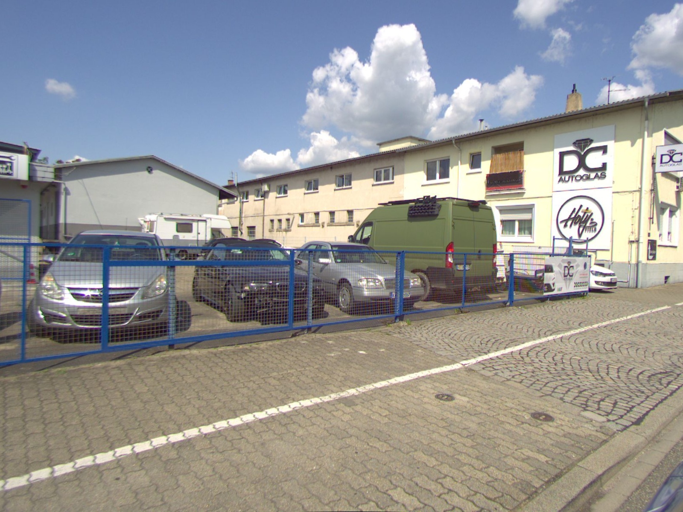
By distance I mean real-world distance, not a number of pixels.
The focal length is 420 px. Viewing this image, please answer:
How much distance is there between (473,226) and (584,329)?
12.5 ft

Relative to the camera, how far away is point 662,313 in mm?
9772

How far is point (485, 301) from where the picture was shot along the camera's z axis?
1066 centimetres

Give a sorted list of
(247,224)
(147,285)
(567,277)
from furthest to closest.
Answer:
(247,224), (567,277), (147,285)

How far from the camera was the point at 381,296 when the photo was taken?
27.4ft

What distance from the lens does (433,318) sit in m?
8.24

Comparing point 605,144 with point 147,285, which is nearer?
point 147,285

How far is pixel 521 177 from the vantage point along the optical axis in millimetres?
20304

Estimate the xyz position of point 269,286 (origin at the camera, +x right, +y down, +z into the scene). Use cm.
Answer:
(-121, 49, 714)

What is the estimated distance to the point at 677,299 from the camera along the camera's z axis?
1285 cm

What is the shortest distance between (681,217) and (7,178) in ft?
84.0

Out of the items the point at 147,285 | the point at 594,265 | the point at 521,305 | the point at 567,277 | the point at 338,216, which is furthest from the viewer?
the point at 338,216

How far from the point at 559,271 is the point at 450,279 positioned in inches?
191

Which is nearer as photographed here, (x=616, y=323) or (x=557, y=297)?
(x=616, y=323)

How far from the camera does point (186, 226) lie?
2671 cm

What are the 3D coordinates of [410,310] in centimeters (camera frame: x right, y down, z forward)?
(149, 112, 903)

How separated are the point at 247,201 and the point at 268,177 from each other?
228 inches

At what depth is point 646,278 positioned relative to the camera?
16340mm

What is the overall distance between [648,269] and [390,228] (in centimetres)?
1169

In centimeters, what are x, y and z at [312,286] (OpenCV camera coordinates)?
(-52, 54, 771)

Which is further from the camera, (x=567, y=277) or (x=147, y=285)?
(x=567, y=277)

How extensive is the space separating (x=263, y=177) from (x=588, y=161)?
2829 centimetres

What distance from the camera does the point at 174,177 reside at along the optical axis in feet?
109
